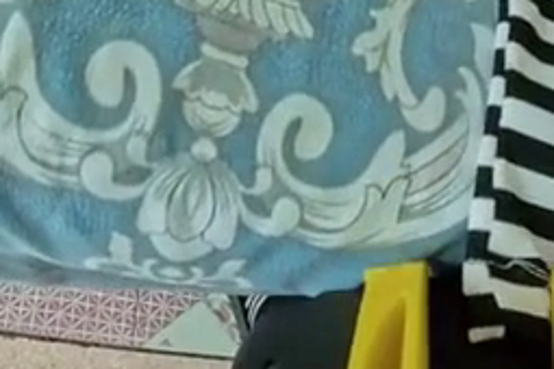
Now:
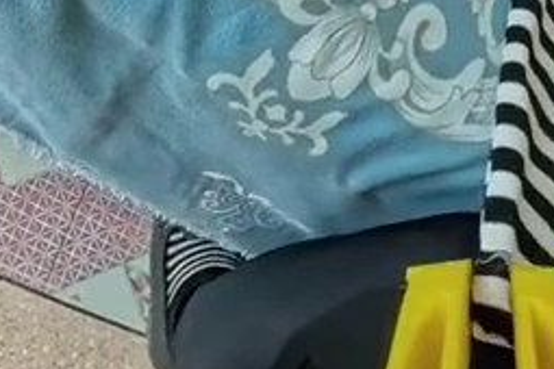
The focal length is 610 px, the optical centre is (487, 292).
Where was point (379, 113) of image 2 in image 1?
[281, 248]
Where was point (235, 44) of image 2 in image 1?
[78, 235]
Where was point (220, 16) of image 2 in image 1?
[43, 217]
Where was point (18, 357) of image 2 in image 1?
out of view
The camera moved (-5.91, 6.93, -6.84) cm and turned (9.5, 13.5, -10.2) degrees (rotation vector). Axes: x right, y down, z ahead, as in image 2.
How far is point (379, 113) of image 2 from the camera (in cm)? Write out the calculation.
Match in image 1: (281, 248)
Lens distortion: too large to triangulate
Estimated depth ≈ 22.7 cm
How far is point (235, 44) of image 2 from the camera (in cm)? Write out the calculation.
Match in image 1: (78, 235)
Lens distortion: too large to triangulate
Estimated depth ≈ 19.1 cm
